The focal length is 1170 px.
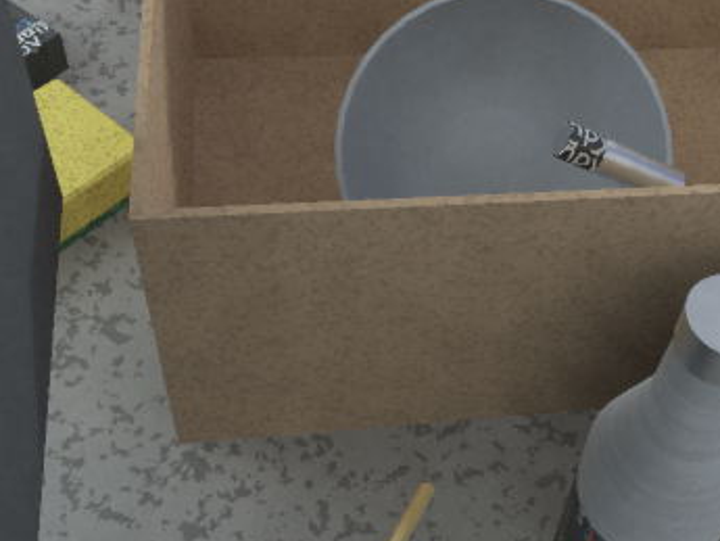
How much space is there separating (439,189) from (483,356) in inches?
4.78

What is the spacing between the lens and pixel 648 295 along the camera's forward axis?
1.660ft

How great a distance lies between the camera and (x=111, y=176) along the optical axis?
63.4 cm

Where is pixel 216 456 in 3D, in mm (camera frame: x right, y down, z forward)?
(-66, 87, 573)

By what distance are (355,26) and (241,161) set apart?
11.1 centimetres

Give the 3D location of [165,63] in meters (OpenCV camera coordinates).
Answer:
(-0.087, -0.094, 0.549)

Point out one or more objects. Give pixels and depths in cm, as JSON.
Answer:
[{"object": "bottle", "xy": [658, 481], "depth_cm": 38.9}, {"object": "battery", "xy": [612, 159], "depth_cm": 54.2}]

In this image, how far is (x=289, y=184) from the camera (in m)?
0.667

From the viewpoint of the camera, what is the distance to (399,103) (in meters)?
0.613

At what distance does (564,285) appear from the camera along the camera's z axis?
494mm

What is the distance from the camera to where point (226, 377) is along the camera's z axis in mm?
531

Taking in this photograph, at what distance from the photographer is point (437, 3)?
57.2 centimetres

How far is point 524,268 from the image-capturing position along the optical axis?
482 millimetres
